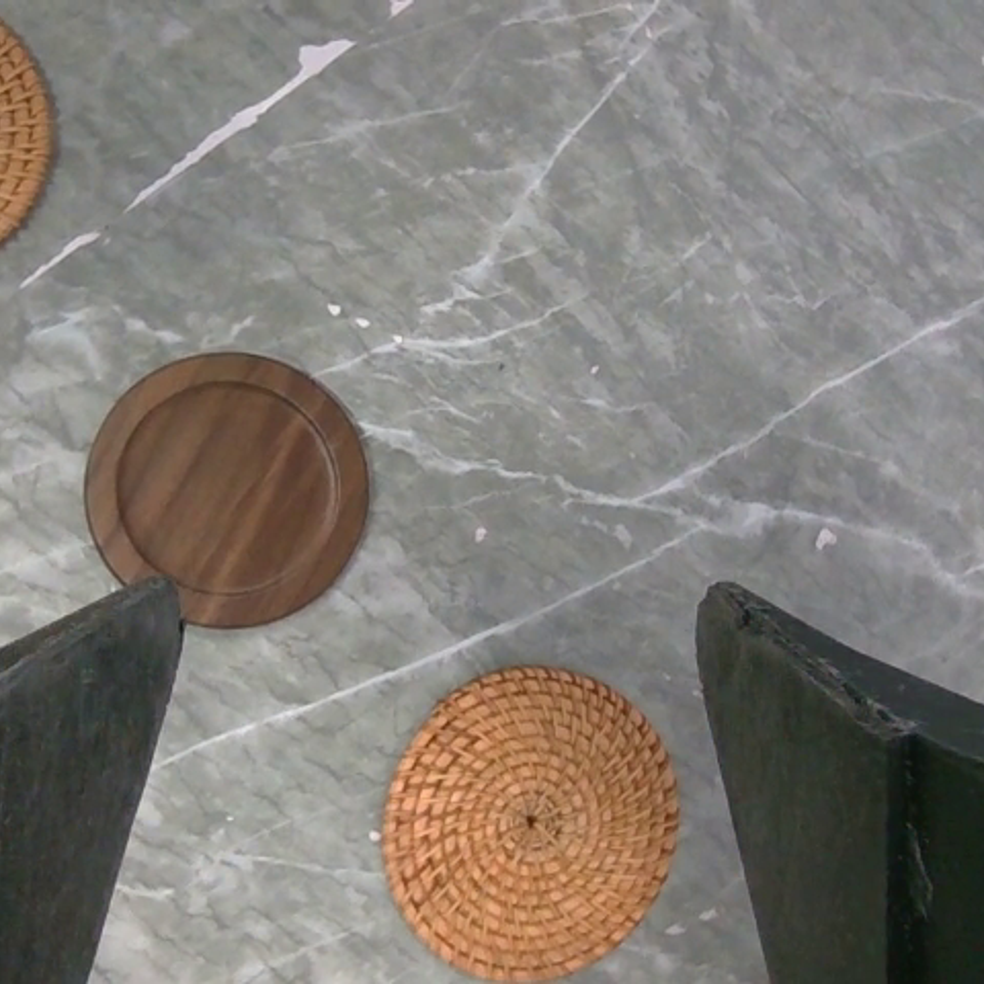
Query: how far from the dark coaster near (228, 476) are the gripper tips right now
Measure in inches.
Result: 6.3 in.
